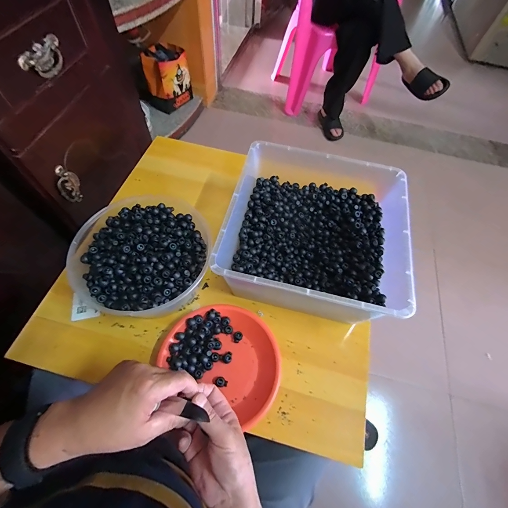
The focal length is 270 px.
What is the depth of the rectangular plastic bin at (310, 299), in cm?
50.3
